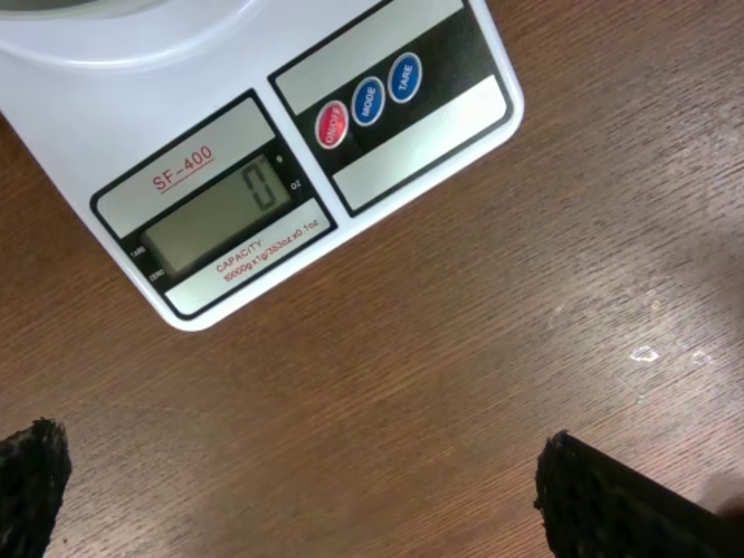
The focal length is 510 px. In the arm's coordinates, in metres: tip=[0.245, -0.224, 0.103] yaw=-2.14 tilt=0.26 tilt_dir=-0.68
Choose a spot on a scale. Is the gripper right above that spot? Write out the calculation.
Scale: at (234, 124)
Spot straight below the gripper: (301, 307)
Error right in the image ≈ -0.023 m
Error up in the image ≈ 0.069 m
Image right, in the arm's axes = (cos(yaw), sin(yaw)) = (cos(-2.14), sin(-2.14)) = (-0.539, -0.842)
Image up, in the arm's axes = (-sin(yaw), cos(yaw)) = (0.842, -0.539)
Move = error right × image right + error up × image up = -0.023 × (-0.539, -0.842) + 0.069 × (0.842, -0.539) = (0.070, -0.018) m
New position = tip + move = (0.245, -0.224) + (0.070, -0.018) = (0.315, -0.242) m
Distance to move = √(0.070² + (-0.018)²) = 0.072 m
Lined up (within 0.02 m)? 0.072 ≥ 0.02, so no
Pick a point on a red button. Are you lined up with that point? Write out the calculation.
Red button: at (334, 115)
Spot straight below the gripper: (301, 307)
Error right in the image ≈ 0.010 m
Error up in the image ≈ 0.073 m
Image right, in the arm's axes = (cos(yaw), sin(yaw)) = (cos(-2.14), sin(-2.14)) = (-0.539, -0.842)
Image up, in the arm's axes = (-sin(yaw), cos(yaw)) = (0.842, -0.539)
Move = error right × image right + error up × image up = 0.010 × (-0.539, -0.842) + 0.073 × (0.842, -0.539) = (0.056, -0.048) m
New position = tip + move = (0.245, -0.224) + (0.056, -0.048) = (0.301, -0.272) m
Distance to move = √(0.056² + (-0.048)²) = 0.074 m
Lined up (within 0.02 m)? 0.074 ≥ 0.02, so no
